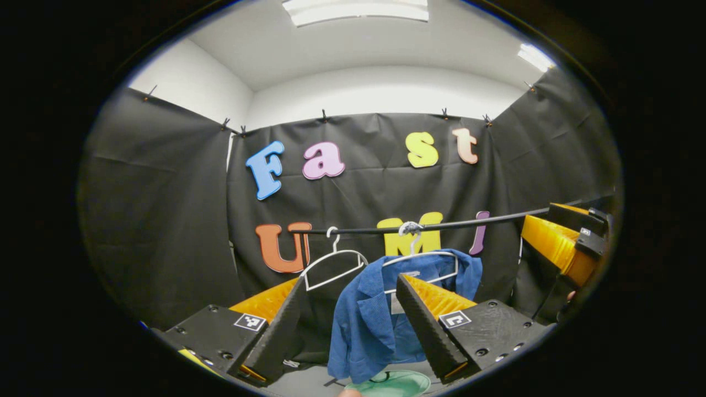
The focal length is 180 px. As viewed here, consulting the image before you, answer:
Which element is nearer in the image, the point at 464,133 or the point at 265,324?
the point at 265,324

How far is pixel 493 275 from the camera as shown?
639mm

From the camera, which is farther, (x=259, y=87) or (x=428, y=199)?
(x=259, y=87)

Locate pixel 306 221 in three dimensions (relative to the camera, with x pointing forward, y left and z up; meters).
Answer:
(0.802, 0.214, -0.095)

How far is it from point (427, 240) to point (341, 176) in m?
0.561

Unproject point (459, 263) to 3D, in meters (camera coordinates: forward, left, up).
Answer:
(0.366, -0.271, -0.174)

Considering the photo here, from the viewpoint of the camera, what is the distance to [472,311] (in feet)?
0.209

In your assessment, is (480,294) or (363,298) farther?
(480,294)

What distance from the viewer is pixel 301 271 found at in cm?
76.6

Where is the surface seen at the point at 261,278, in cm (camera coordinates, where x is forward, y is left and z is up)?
(74.5, 47.2, -44.0)

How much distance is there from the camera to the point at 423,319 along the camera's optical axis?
0.079 metres

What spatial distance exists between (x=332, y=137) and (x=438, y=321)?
940 millimetres

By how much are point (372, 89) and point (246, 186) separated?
1.445 metres

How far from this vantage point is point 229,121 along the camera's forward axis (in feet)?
2.723

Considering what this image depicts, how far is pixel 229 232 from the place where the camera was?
0.745 meters

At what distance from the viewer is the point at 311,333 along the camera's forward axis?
74.4cm

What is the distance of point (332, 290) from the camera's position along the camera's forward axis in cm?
76.8

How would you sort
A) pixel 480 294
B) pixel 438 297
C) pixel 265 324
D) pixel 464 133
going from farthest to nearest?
pixel 464 133 > pixel 480 294 > pixel 438 297 > pixel 265 324

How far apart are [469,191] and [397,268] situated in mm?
764

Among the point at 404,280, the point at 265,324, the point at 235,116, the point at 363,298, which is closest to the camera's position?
the point at 265,324

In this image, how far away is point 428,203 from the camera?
0.838m

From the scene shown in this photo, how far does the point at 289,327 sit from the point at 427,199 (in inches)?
34.41

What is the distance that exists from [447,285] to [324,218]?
0.605 metres
